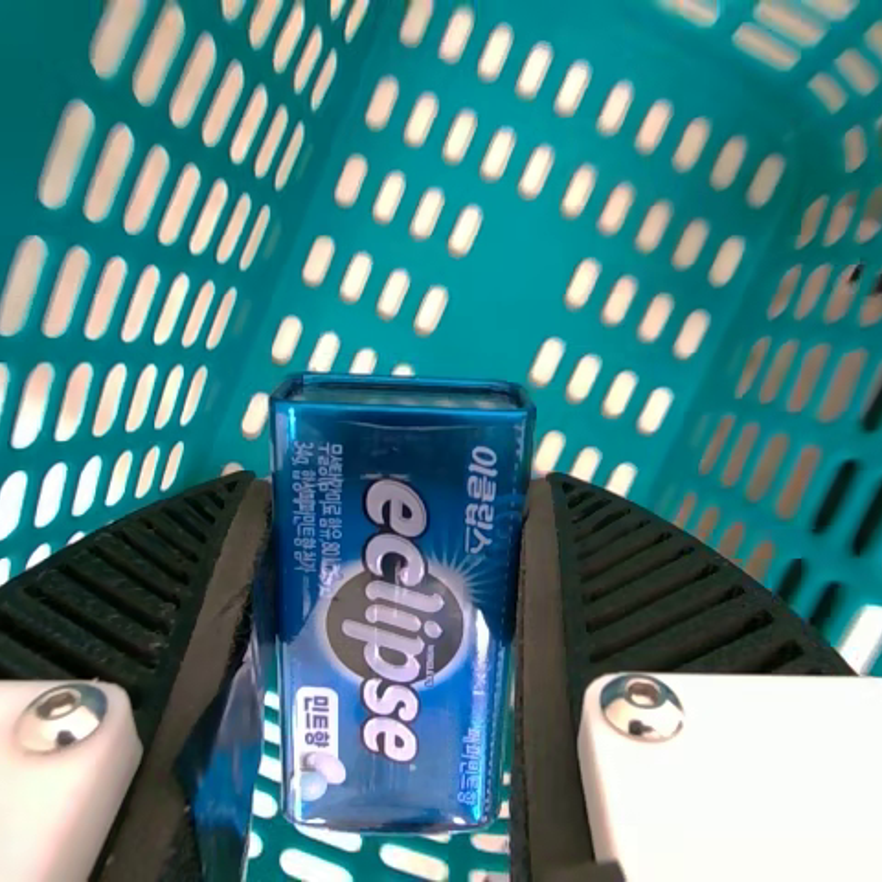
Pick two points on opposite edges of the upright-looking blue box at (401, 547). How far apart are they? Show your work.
Physical size ≈ 7.7 cm
Edge pixels: (401, 379), (401, 831)
Apparent size = 831 - 379 = 452 px
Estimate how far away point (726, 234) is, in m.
0.31
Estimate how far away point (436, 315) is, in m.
0.32
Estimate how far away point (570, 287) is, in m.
0.32
